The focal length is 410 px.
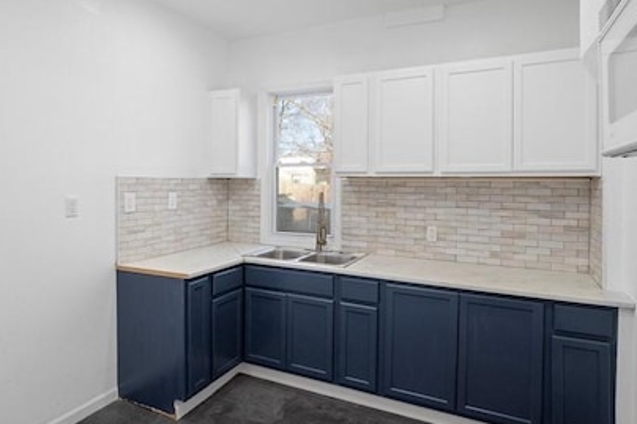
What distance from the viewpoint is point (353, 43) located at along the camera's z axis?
10.7ft

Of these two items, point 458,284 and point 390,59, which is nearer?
point 458,284

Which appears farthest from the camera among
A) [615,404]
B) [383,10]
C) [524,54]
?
[383,10]

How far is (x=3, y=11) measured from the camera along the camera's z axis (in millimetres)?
2029

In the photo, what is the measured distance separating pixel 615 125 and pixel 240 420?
96.9 inches

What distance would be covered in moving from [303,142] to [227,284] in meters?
1.44

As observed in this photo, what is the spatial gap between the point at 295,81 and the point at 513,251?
218cm

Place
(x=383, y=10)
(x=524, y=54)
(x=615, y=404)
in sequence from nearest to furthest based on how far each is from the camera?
1. (x=615, y=404)
2. (x=524, y=54)
3. (x=383, y=10)

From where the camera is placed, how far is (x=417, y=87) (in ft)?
9.01

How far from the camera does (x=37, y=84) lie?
221cm

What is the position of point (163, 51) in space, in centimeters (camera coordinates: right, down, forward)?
(-119, -124, 303)

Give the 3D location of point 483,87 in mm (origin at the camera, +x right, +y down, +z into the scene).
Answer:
(1046, -798, 2563)

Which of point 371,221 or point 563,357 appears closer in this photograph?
point 563,357

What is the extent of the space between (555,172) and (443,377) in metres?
1.37

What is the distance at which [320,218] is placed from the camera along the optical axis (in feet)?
11.0

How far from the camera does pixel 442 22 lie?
2.97 meters

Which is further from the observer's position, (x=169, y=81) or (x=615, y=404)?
(x=169, y=81)

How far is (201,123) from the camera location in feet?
11.4

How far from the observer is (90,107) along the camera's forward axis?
2509mm

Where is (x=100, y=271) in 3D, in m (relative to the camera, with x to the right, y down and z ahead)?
(-1.42, 0.38, 2.64)

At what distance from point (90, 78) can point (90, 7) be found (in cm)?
45

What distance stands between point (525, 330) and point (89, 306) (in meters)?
2.58

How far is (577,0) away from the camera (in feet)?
8.50
